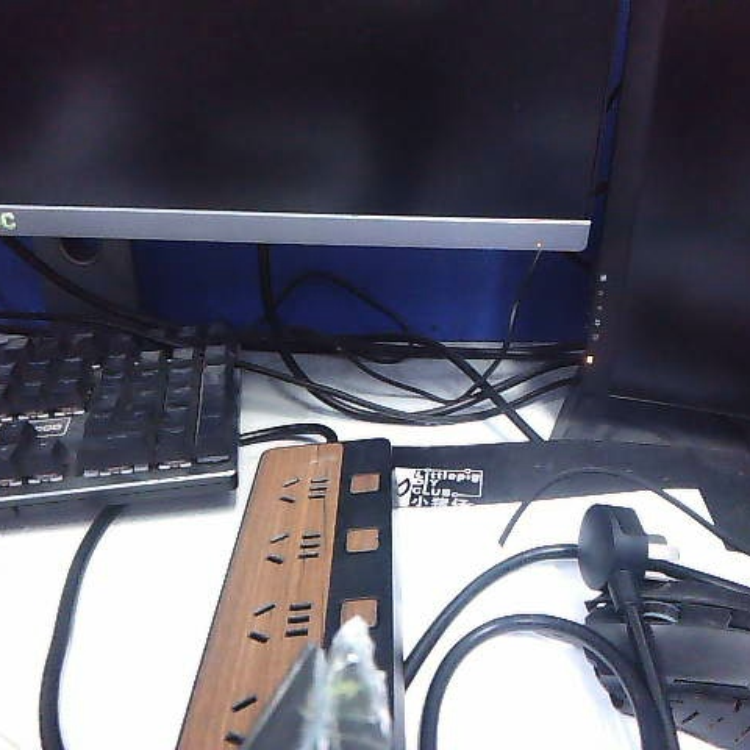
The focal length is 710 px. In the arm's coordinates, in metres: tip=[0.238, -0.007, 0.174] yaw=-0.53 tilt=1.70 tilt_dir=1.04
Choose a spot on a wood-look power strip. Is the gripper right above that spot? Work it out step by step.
Wood-look power strip: at (296, 596)
Spot straight below the gripper: below the picture
Error right in the picture: about -0.032 m
Error up in the picture: about 0.146 m
Picture right, in the arm's axes = (cos(yaw), sin(yaw)) = (cos(-0.53), sin(-0.53)) = (0.863, -0.506)
Picture up, in the arm's axes = (-sin(yaw), cos(yaw)) = (0.506, 0.863)
Move = error right * picture right + error up * picture up = -0.032 * (0.863, -0.506) + 0.146 * (0.506, 0.863) = (0.046, 0.142) m
Goal = tip + move = (0.238, -0.007) + (0.046, 0.142) = (0.284, 0.135) m
Length of the move = sqrt(0.046^2 + 0.142^2) = 0.149 m
Lined up (within 0.02 m)? 0.149 >= 0.02, so no
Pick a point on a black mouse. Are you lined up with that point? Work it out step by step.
Black mouse: at (741, 664)
Spot straight below the gripper: below the picture
Error right in the picture: about 0.132 m
Error up in the picture: about 0.123 m
Picture right, in the arm's axes = (cos(yaw), sin(yaw)) = (cos(-0.53), sin(-0.53)) = (0.863, -0.506)
Picture up, in the arm's axes = (-sin(yaw), cos(yaw)) = (0.506, 0.863)
Move = error right * picture right + error up * picture up = 0.132 * (0.863, -0.506) + 0.123 * (0.506, 0.863) = (0.176, 0.039) m
Goal = tip + move = (0.238, -0.007) + (0.176, 0.039) = (0.414, 0.032) m
Length of the move = sqrt(0.176^2 + 0.039^2) = 0.180 m
Lined up (within 0.02 m)? 0.180 >= 0.02, so no
